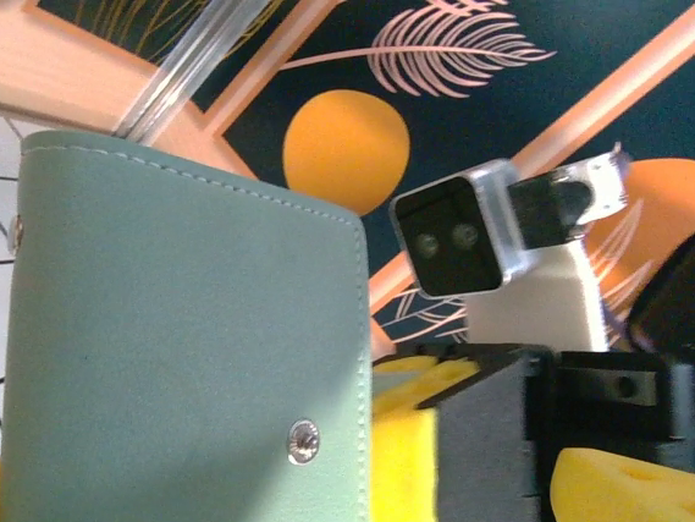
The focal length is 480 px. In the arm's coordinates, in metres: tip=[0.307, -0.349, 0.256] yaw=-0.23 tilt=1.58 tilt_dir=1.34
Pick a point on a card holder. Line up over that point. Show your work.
Card holder: pixel (191, 306)
Where the gripper would land: (311, 472)
Gap right in the image ≈ -0.041 m
Gap up in the image ≈ -0.002 m
Image right, in the arm's axes = (cos(yaw), sin(yaw)) = (cos(-0.23), sin(-0.23)) = (0.974, -0.228)
Image up, in the arm's axes = (-sin(yaw), cos(yaw)) = (0.228, 0.974)
Move = gap right × image right + gap up × image up = -0.041 × (0.974, -0.228) + (-0.002) × (0.228, 0.974) = (-0.040, 0.007) m
New position = tip + move = (0.307, -0.349) + (-0.040, 0.007) = (0.267, -0.342) m
Length of the move = √((-0.040)² + 0.007²) = 0.041 m
Lined up to begin with (within 0.02 m)? 0.041 ≥ 0.02, so no
